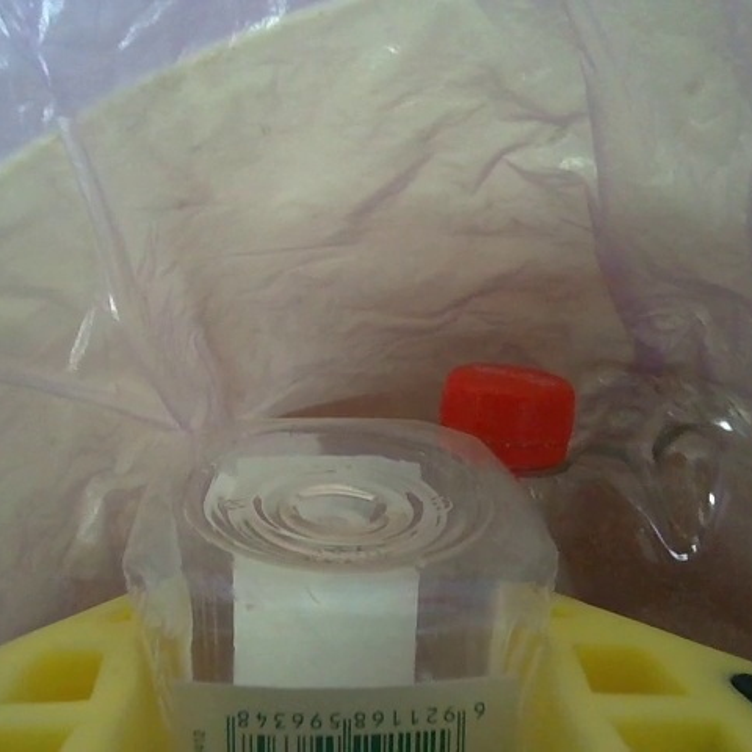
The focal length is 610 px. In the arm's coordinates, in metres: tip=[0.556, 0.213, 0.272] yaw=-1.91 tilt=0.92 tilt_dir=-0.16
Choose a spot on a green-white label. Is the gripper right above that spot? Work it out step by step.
Green-white label: at (469, 713)
Where the gripper would land: (340, 616)
Error right in the image ≈ 0.019 m
Error up in the image ≈ -0.012 m
Image right, in the arm's axes = (cos(yaw), sin(yaw)) = (cos(-1.91), sin(-1.91)) = (-0.333, -0.943)
Image up, in the arm's axes = (-sin(yaw), cos(yaw)) = (0.943, -0.333)
Move = error right · image right + error up · image up = 0.019 · (-0.333, -0.943) + (-0.012) · (0.943, -0.333) = (-0.018, -0.014) m
New position = tip + move = (0.556, 0.213) + (-0.018, -0.014) = (0.538, 0.199) m
Distance to move = √((-0.018)² + (-0.014)²) = 0.023 m
Lined up (within 0.02 m)? 0.023 ≥ 0.02, so no
